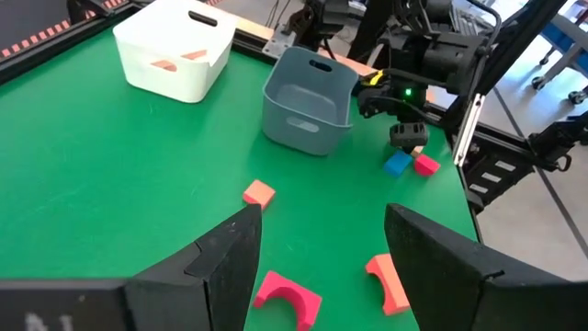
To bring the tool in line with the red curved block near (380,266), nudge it right.
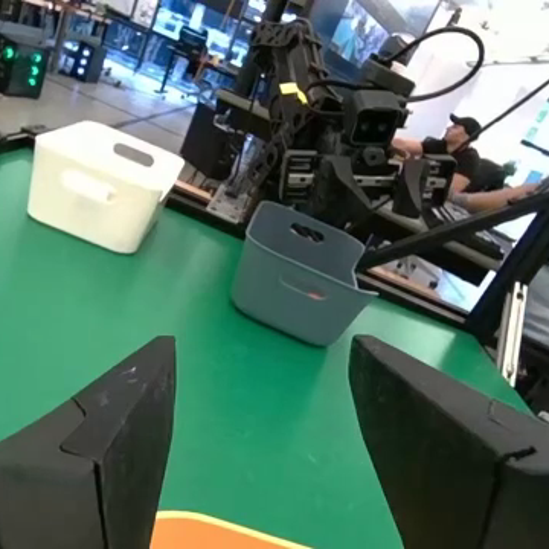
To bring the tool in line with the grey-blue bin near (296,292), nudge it right.
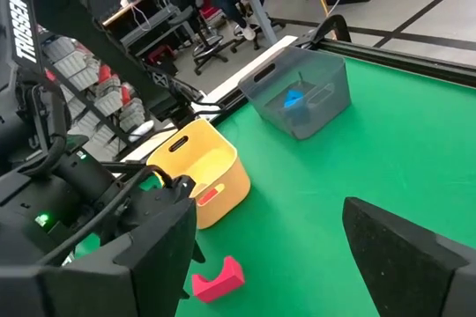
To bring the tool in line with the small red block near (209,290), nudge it left.
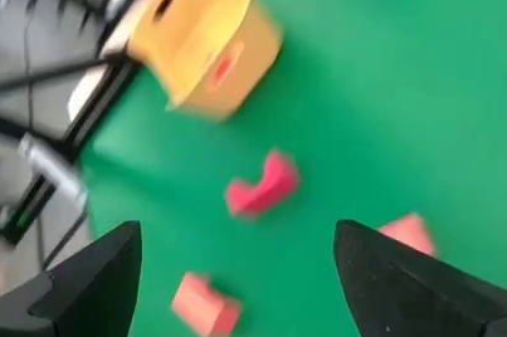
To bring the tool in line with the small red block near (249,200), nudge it right.
